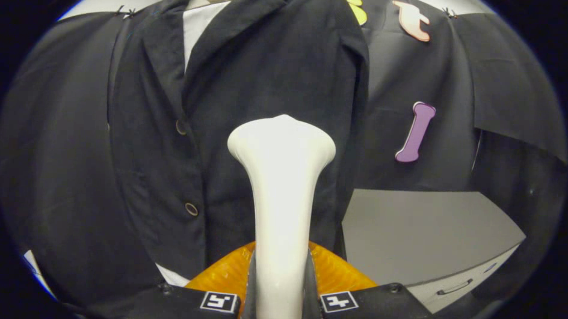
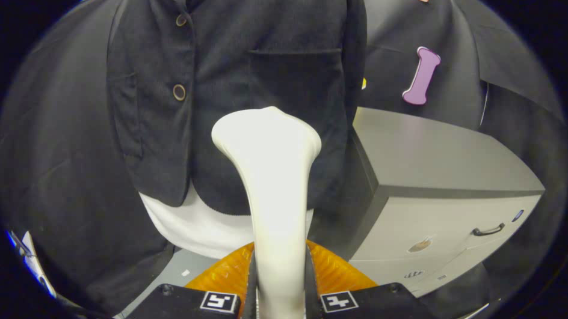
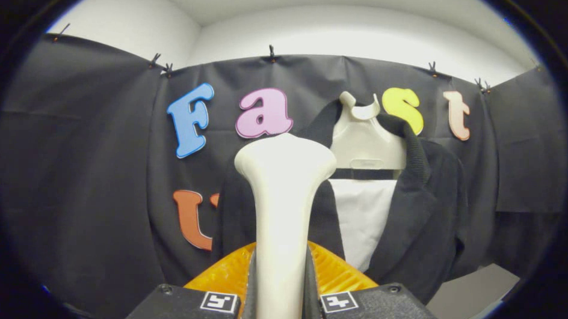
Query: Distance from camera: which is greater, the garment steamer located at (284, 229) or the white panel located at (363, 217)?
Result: white panel
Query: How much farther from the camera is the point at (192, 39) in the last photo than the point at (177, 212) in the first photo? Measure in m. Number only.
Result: 1.016
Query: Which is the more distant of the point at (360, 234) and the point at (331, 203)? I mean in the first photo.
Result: point at (360, 234)
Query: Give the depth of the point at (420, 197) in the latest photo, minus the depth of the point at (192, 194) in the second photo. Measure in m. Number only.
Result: -0.066
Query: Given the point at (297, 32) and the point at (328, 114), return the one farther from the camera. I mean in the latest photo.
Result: point at (297, 32)
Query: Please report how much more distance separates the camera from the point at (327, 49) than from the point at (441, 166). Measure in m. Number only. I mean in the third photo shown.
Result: 0.596
